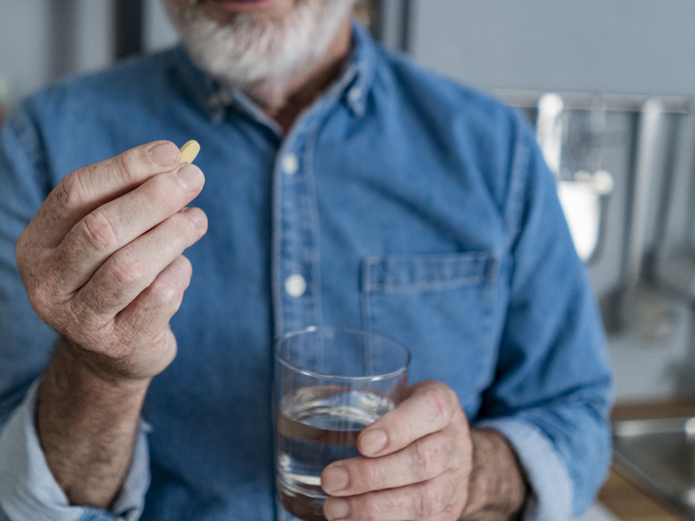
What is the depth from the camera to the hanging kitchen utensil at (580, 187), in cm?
136.6
